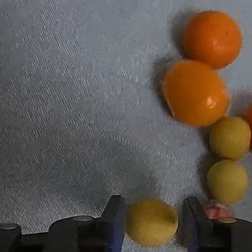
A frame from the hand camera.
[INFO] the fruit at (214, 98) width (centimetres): 3.6
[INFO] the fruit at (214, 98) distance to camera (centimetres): 19.8
